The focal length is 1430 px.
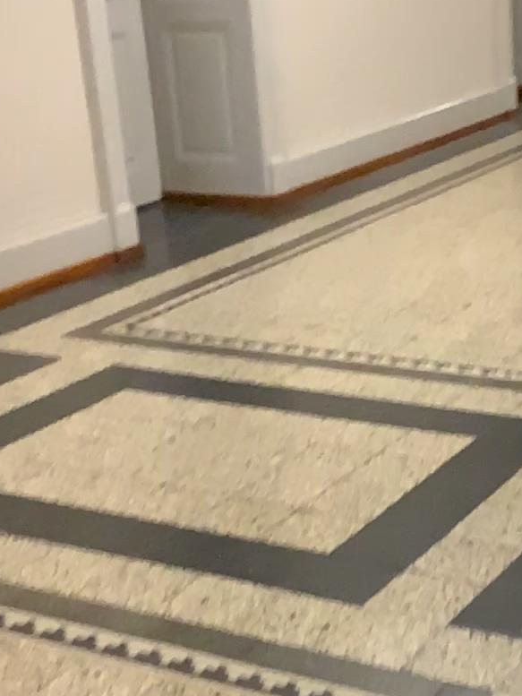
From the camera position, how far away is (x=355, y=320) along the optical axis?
501cm

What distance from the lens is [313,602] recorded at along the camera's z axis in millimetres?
2991

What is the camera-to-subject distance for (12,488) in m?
3.75

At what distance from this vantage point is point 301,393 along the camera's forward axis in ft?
14.1

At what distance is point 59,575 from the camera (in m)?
3.21

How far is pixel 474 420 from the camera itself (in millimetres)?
3965
